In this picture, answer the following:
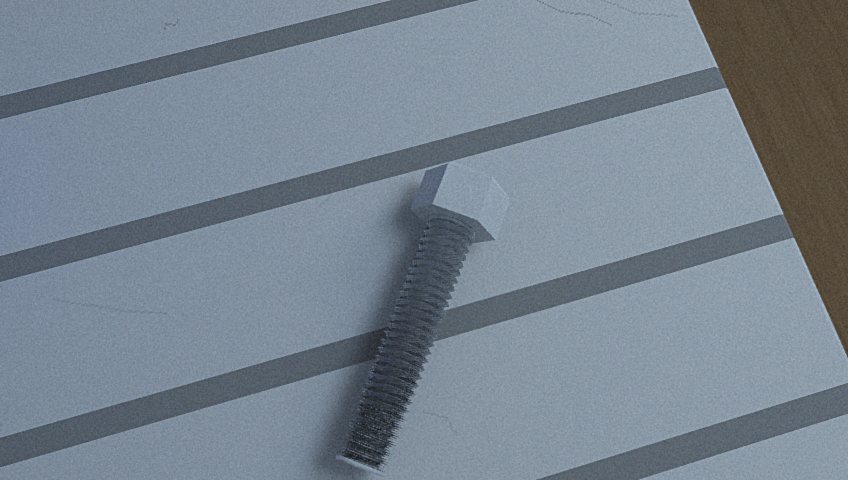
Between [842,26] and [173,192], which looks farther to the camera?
[842,26]

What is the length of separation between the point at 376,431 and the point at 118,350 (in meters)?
0.088

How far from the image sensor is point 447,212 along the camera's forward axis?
0.784 ft

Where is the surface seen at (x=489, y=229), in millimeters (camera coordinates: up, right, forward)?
(3, 20, 242)

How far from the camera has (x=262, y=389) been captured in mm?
245

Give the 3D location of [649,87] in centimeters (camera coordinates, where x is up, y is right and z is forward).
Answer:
(5.4, 8.0, 27.7)

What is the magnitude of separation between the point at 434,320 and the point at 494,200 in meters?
0.041

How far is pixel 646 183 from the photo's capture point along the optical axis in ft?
0.874

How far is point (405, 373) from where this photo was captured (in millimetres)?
230

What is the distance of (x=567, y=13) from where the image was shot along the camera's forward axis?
0.285m

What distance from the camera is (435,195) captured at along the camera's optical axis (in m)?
0.238

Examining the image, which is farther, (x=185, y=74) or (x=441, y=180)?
(x=185, y=74)

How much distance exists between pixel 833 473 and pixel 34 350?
0.251 m

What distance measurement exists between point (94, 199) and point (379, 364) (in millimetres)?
113

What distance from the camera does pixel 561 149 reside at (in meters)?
0.270

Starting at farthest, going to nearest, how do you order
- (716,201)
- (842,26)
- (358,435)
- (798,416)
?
(842,26), (716,201), (798,416), (358,435)

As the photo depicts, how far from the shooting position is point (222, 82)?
27.5cm
